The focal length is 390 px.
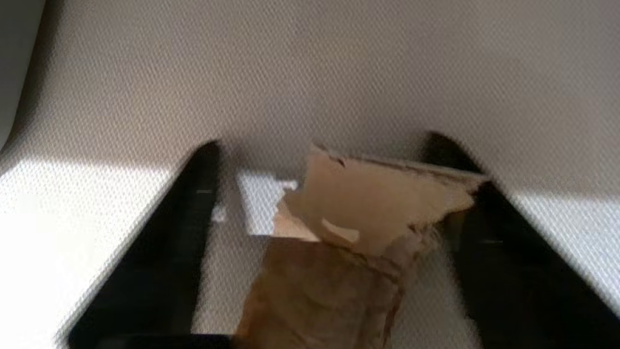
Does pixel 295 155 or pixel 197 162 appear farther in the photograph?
pixel 295 155

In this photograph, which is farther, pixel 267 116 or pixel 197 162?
pixel 267 116

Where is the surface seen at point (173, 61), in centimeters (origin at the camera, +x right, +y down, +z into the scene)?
(-4.8, -4.0, 13.5)

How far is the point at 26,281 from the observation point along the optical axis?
122 mm

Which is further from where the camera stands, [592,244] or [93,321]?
[592,244]

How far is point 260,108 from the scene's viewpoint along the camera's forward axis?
13.1cm

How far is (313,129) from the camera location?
12.9cm

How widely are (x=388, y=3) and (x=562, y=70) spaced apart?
6.2 centimetres

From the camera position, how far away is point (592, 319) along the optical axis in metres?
0.068

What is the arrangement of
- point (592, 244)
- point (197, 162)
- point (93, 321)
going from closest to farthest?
point (93, 321), point (197, 162), point (592, 244)

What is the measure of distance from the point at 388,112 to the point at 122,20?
0.335 feet

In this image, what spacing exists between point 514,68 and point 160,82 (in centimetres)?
12.0

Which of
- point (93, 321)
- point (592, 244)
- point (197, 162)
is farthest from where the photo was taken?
point (592, 244)

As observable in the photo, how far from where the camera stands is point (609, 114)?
0.127 meters

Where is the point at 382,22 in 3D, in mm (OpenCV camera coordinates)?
(25, -53, 137)

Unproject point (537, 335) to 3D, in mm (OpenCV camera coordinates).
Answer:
(38, 27, 68)

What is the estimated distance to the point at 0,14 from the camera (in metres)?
0.110

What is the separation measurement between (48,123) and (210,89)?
58mm

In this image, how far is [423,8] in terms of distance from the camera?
138 mm

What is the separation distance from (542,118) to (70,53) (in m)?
0.164

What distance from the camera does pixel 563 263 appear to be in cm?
7.6

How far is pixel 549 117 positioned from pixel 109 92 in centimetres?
14.8

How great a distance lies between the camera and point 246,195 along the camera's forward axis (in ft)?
0.412
